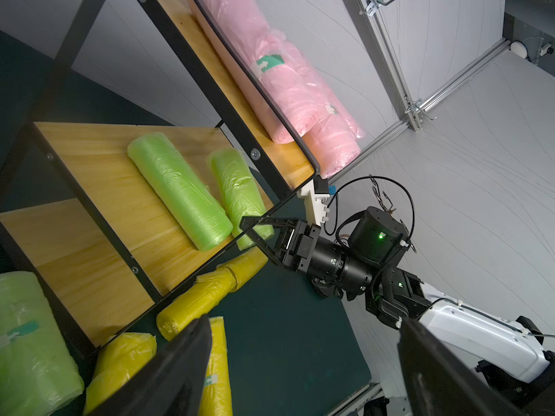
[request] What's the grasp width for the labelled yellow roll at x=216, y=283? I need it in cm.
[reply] approximately 4.8 centimetres
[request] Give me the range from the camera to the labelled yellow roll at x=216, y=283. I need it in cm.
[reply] approximately 43.2 centimetres
